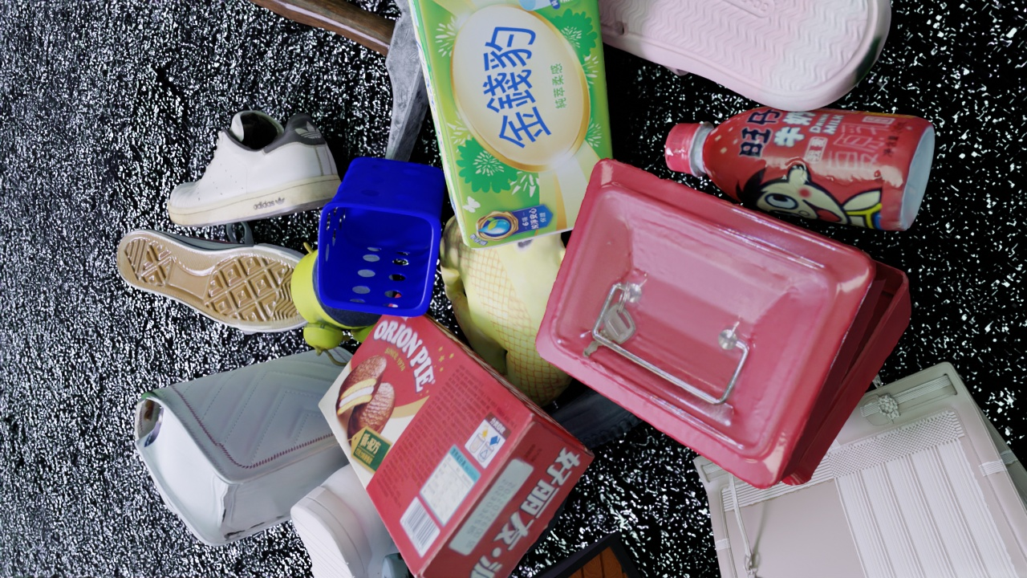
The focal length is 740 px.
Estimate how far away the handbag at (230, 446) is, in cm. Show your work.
Edges: (139, 454), (345, 455)
True span across the line of sight ≈ 18.4 cm
Apparent span = √((345 - 139)² + (455 - 454)²) = 206 px
Distance = focal length × true span / apparent span = 740 × 18.4 / 206 = 66.1 cm
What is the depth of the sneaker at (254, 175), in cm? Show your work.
Edges: (167, 203), (340, 178)
True span across the line of sight ≈ 17.3 cm
Apparent span = √((340 - 167)² + (203 - 178)²) = 175 px
Distance = focal length × true span / apparent span = 740 × 17.3 / 175 = 73.2 cm
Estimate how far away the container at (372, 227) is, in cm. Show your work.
Edges: (379, 158), (379, 315)
True span across the line of sight ≈ 12.2 cm
Apparent span = 315 - 158 = 157 px
Distance = focal length × true span / apparent span = 740 × 12.2 / 157 = 57.5 cm
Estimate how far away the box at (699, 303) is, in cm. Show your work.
Edges: (557, 275), (865, 391)
True span across the line of sight ≈ 18.4 cm
Apparent span = √((865 - 557)² + (391 - 275)²) = 329 px
Distance = focal length × true span / apparent span = 740 × 18.4 / 329 = 41.4 cm
